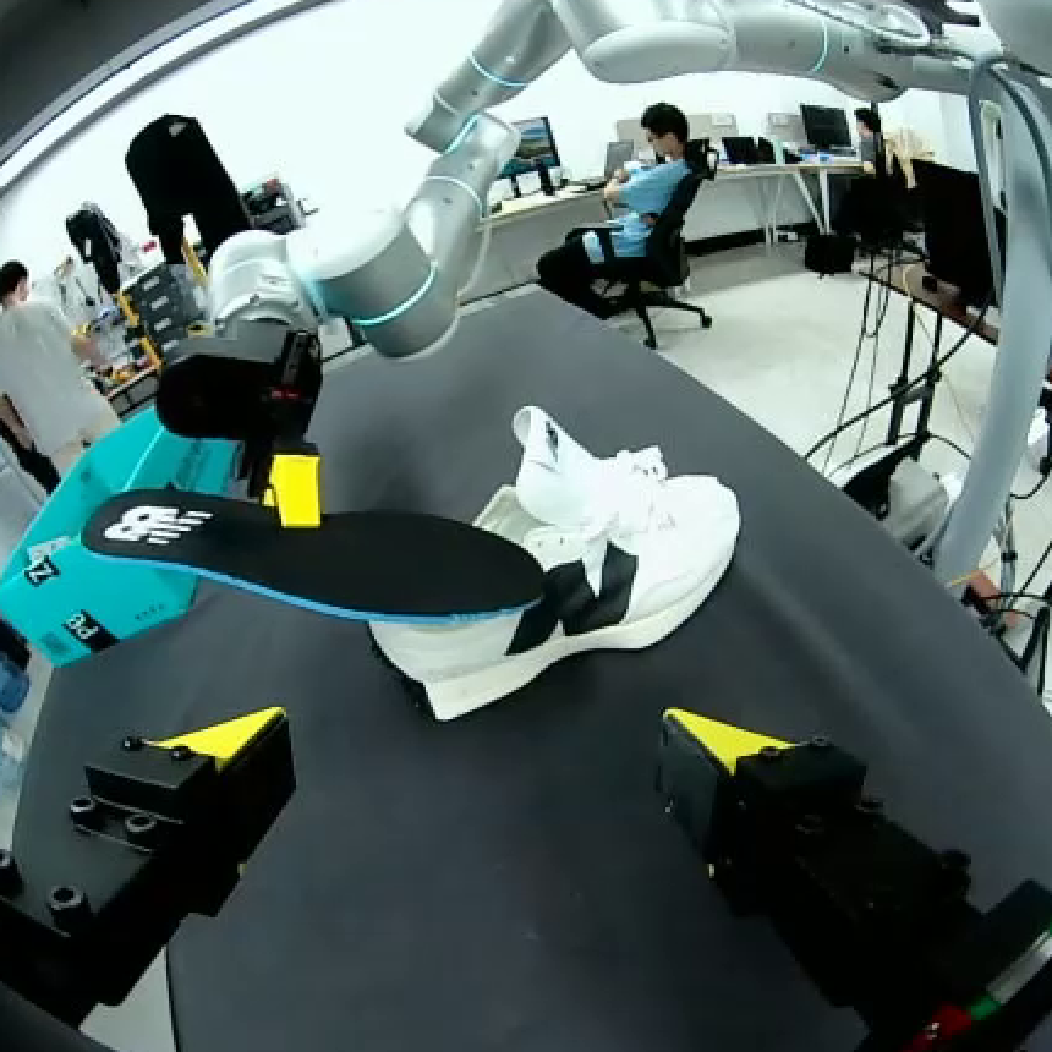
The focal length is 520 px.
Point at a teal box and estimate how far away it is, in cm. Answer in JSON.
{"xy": [77, 603], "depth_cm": 49.5}
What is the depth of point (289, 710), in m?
0.401
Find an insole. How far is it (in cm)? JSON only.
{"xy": [370, 566], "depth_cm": 24.9}
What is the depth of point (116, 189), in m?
2.143
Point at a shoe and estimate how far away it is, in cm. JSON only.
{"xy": [632, 546], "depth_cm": 34.2}
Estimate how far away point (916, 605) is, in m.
0.287
